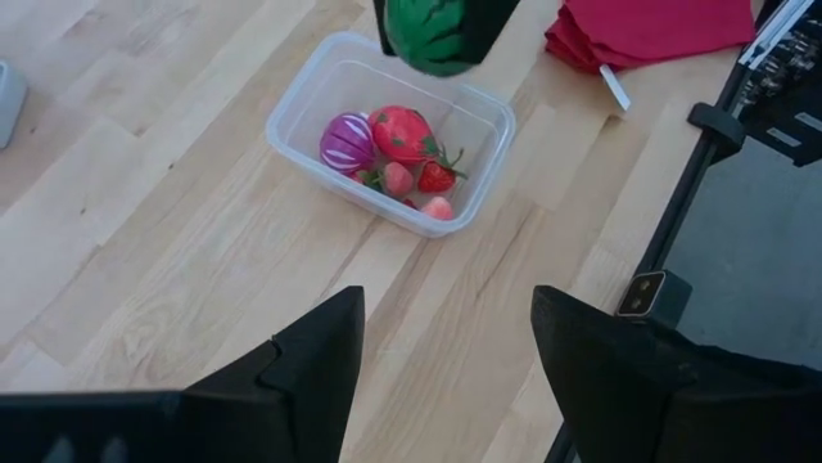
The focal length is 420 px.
Which sits nearest the claw tips: the large red fruit at (x=401, y=130) or the red cloth at (x=623, y=34)? Return JSON. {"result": "large red fruit"}
Moving forward 200 mm along where it's aimed, does the hand stay short of the strawberry at (x=438, y=178)? Return JSON. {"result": true}
